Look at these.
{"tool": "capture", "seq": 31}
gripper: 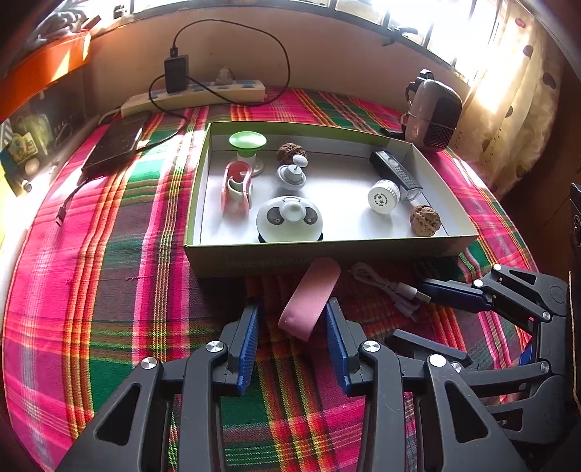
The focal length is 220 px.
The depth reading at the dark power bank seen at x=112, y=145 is 187 mm.
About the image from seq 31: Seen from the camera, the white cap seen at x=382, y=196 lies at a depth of 178 mm.
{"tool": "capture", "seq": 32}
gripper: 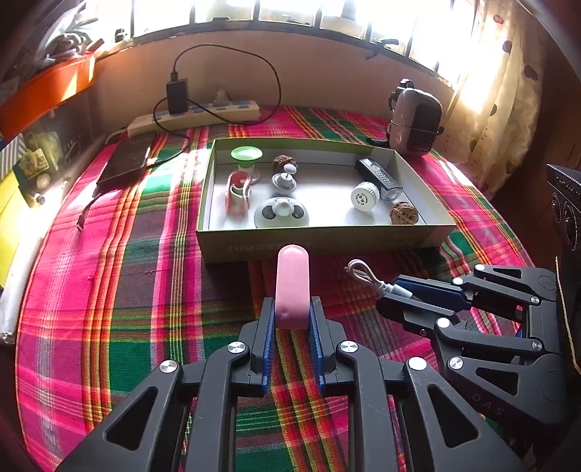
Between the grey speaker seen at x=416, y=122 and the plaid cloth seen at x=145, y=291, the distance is 432 mm.
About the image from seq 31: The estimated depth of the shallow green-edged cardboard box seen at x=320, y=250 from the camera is 124 mm.
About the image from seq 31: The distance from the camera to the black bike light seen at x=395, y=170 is 203 mm.
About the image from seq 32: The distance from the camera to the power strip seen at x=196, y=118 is 326 mm.
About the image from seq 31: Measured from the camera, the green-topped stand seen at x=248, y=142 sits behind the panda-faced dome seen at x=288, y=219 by 28 mm.
